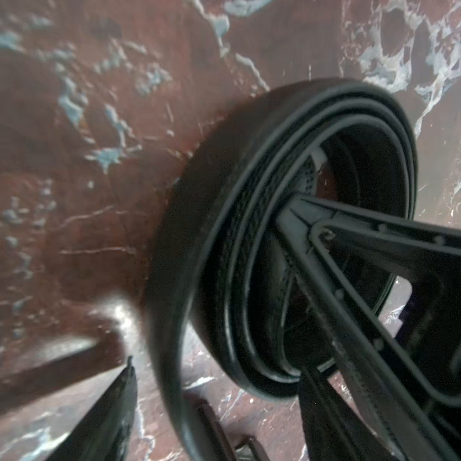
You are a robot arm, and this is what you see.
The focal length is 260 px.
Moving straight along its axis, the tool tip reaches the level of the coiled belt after 1.3 inches.
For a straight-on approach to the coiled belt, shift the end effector 1.6 inches to the right and 3.1 inches up.
